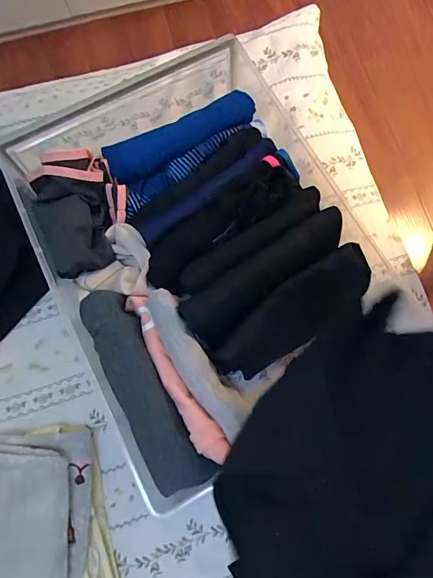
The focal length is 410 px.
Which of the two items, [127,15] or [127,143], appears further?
[127,15]

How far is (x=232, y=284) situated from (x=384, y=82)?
1270mm

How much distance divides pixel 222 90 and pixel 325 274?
0.37 meters

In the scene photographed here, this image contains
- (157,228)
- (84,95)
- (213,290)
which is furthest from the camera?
(84,95)

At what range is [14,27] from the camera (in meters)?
1.27

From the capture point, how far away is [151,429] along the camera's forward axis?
0.40 m

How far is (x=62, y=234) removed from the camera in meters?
0.47

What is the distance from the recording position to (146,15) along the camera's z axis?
4.115 ft

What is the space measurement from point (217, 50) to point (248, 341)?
350 millimetres

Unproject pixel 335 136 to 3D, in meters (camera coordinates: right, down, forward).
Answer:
(0.175, -0.224, 0.609)

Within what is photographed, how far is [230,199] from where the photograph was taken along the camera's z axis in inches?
18.50

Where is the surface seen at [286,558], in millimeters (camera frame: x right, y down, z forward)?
(44, 171, 264)

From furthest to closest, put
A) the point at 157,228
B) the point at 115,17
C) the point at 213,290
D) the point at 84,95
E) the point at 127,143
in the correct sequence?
the point at 115,17
the point at 84,95
the point at 127,143
the point at 157,228
the point at 213,290

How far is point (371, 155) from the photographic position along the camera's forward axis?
1.51 m

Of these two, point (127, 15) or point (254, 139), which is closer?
point (254, 139)

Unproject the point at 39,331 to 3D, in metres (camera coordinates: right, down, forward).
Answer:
(-0.232, 0.056, 0.542)

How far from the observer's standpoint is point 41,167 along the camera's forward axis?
19.51 inches

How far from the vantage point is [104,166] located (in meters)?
0.52

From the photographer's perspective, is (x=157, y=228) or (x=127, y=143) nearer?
(x=157, y=228)

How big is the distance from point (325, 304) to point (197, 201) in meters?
0.18

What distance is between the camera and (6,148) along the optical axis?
0.48 metres

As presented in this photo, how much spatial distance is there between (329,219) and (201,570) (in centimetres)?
41.4
